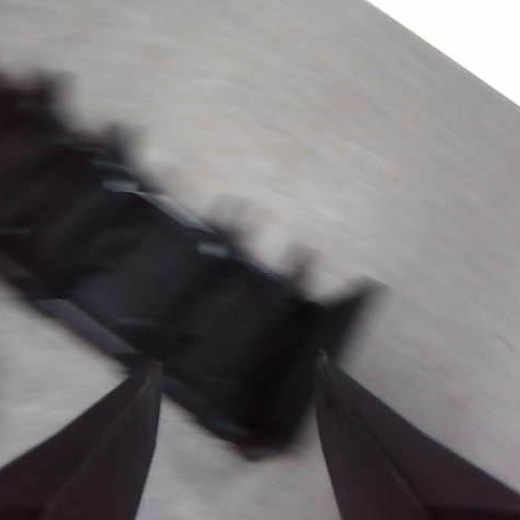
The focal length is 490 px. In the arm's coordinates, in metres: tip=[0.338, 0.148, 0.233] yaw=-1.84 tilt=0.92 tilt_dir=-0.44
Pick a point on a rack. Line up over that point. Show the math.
Rack: pixel (154, 283)
Going straight down, the gripper lands at: (159, 475)
Offset right in the picture ≈ -0.016 m
Offset up in the picture ≈ 0.119 m
Picture right, in the arm's axes = (cos(yaw), sin(yaw)) = (cos(-1.84), sin(-1.84)) = (-0.266, -0.964)
Picture up, in the arm's axes = (-sin(yaw), cos(yaw)) = (0.964, -0.266)
Move = offset right × picture right + offset up × picture up = -0.016 × (-0.266, -0.964) + 0.119 × (0.964, -0.266) = (0.119, -0.016) m
Target = tip + move = (0.338, 0.148) + (0.119, -0.016) = (0.457, 0.132) m
Distance to move = √(0.119² + (-0.016)²) = 0.120 m
Lined up before moving (within 0.02 m)? 0.120 ≥ 0.02, so no
